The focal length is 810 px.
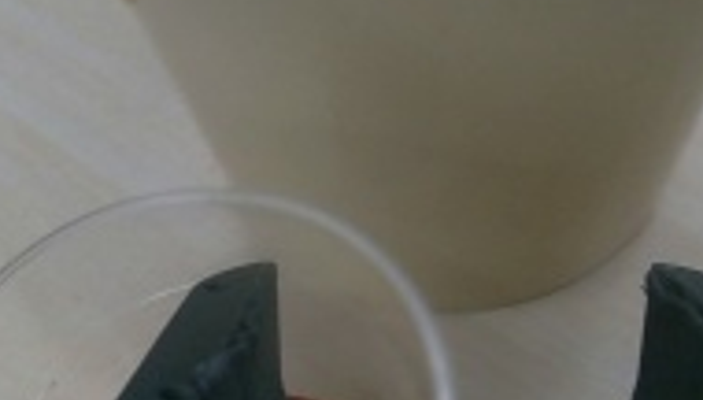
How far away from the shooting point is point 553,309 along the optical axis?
219mm

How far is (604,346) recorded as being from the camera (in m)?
0.21

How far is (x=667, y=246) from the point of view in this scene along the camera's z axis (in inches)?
8.91

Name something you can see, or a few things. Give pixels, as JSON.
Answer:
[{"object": "beige tub", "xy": [438, 64]}]

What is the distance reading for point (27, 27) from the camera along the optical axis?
12.35 inches

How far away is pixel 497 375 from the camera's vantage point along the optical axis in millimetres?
210

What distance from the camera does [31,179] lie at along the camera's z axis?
0.27 m

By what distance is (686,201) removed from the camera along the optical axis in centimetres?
23.4

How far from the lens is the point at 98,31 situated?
0.31 m
